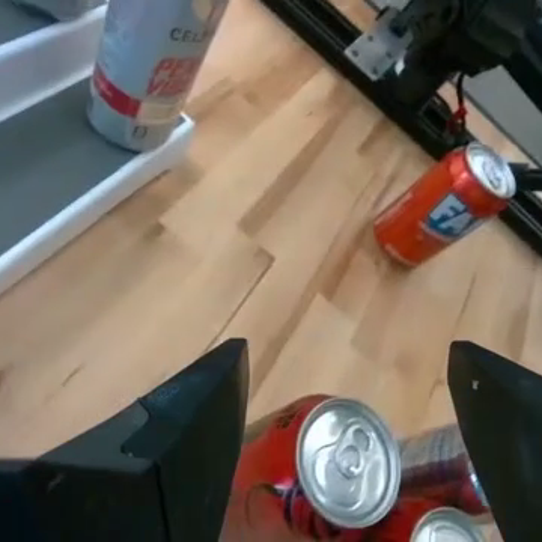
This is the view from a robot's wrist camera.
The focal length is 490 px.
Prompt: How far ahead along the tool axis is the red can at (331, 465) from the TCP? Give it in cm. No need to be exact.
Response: 7 cm.

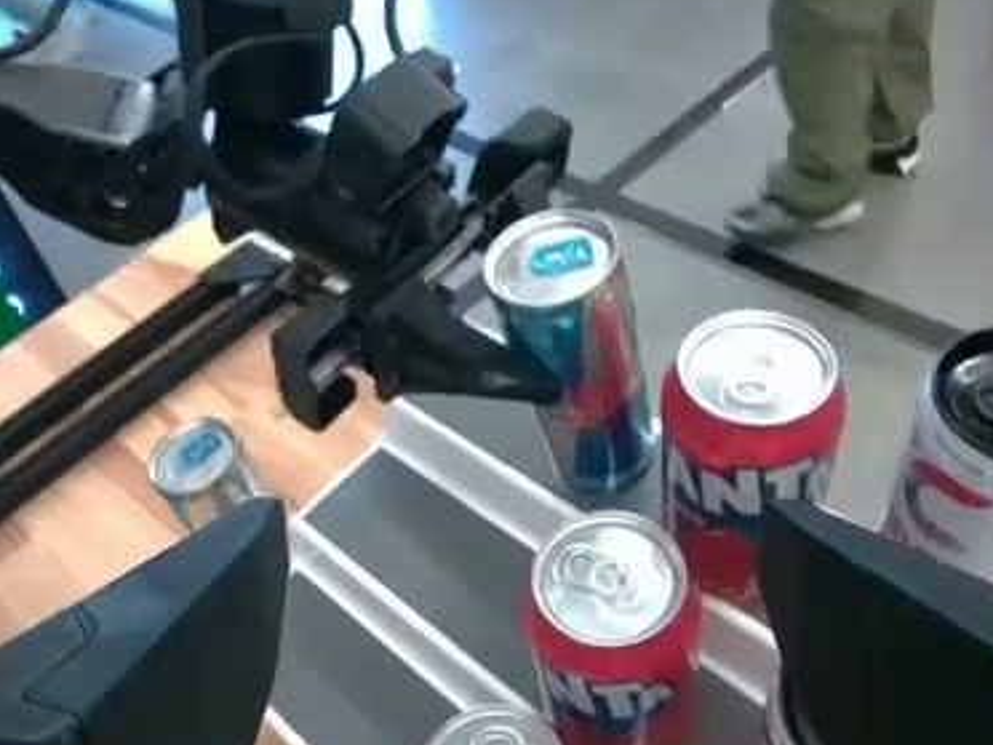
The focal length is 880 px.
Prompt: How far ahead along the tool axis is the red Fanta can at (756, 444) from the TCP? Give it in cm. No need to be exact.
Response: 18 cm.

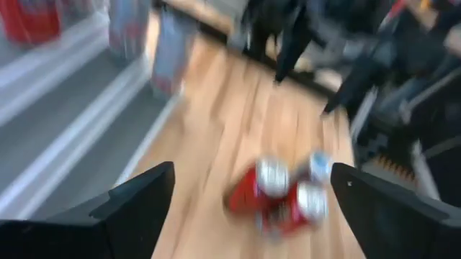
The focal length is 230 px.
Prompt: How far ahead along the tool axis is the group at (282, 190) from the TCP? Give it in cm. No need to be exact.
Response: 18 cm.

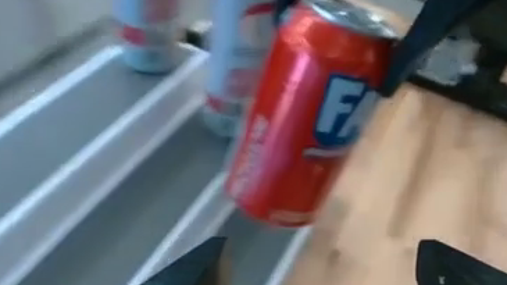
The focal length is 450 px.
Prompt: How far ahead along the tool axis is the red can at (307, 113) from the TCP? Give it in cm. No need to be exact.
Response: 12 cm.

